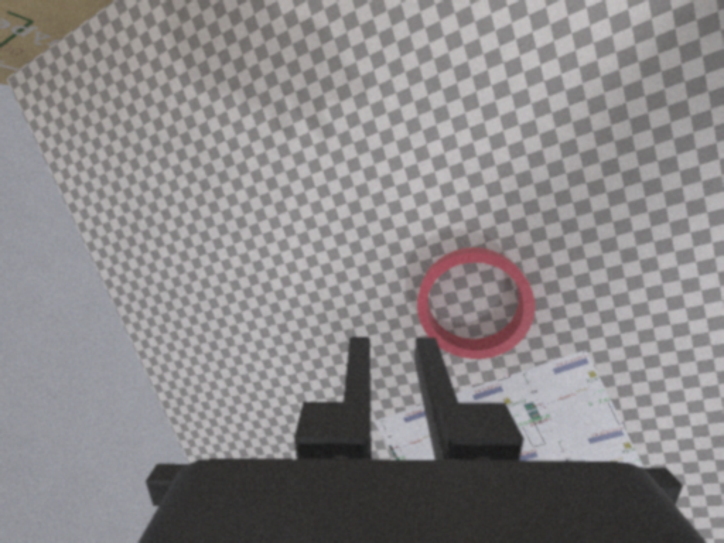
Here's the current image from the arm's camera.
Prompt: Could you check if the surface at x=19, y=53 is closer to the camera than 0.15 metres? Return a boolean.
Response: false

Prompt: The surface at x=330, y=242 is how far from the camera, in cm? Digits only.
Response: 32.5

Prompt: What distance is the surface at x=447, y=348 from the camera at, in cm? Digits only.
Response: 29.7

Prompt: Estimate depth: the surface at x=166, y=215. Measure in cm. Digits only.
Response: 36.2

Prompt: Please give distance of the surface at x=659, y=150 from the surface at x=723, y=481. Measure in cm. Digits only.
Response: 28.2

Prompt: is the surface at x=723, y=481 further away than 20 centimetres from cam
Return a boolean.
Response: true

